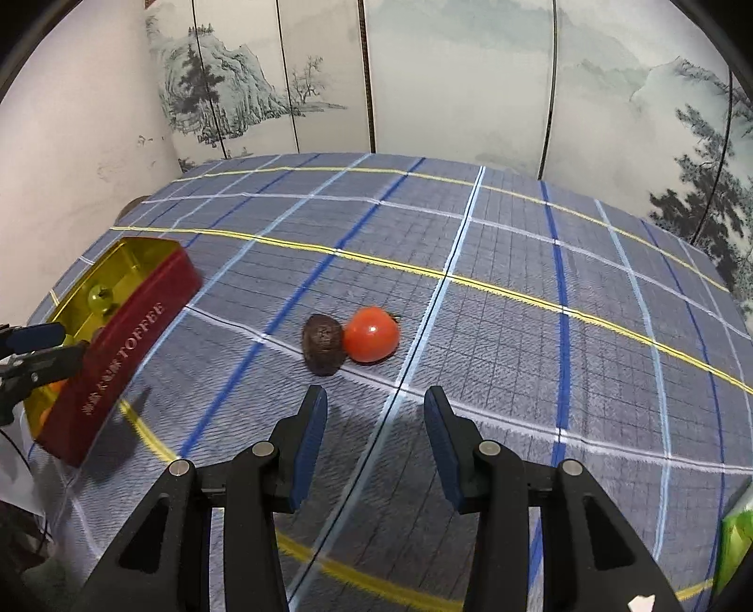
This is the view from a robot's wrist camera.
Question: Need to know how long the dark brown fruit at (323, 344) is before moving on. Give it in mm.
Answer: 37 mm

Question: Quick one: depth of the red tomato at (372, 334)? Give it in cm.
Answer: 16.5 cm

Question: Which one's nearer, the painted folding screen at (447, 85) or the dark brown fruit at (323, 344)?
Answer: the dark brown fruit

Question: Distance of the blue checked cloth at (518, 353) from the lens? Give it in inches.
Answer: 7.0 in

